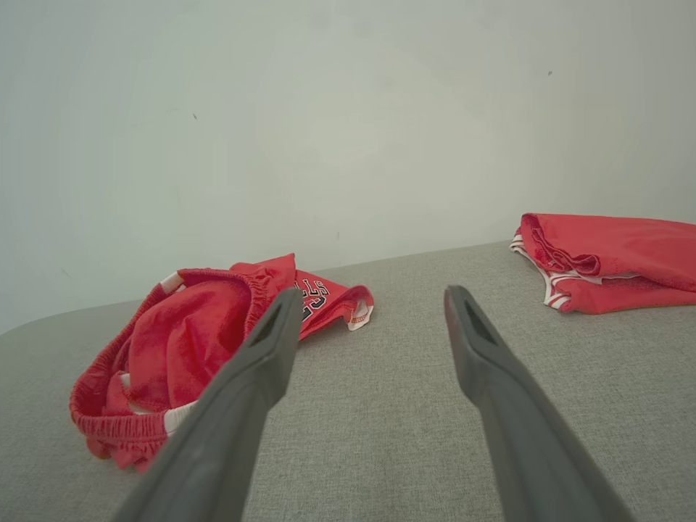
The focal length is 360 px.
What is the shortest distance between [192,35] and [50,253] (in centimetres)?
54.1

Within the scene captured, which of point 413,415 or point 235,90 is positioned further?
point 235,90

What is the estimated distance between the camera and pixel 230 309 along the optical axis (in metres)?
0.308

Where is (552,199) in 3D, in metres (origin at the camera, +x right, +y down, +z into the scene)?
(0.361, -0.111, 0.597)

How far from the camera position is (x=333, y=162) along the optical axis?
2.078 ft

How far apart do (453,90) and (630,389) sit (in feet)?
1.654

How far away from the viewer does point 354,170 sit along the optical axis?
633 mm

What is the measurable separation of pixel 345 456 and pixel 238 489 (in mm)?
172

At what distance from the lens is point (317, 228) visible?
26.91 inches

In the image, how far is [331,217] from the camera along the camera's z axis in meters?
0.671

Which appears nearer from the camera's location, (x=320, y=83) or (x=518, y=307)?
(x=518, y=307)

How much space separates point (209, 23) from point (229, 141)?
171 millimetres

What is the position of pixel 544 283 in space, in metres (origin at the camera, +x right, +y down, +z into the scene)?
(0.199, 0.021, 0.337)

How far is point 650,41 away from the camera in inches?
19.48

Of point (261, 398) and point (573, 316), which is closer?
point (261, 398)

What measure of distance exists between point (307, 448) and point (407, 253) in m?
0.488

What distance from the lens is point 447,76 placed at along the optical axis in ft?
1.834

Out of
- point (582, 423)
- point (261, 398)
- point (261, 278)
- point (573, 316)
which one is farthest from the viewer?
point (261, 278)

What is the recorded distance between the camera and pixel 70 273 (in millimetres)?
802

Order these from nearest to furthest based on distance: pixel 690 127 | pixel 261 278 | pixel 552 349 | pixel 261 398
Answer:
pixel 261 398 → pixel 552 349 → pixel 261 278 → pixel 690 127

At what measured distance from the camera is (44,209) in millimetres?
756

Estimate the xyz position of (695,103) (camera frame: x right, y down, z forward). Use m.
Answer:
(0.553, -0.255, 0.509)

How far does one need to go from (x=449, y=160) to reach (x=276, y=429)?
511 mm
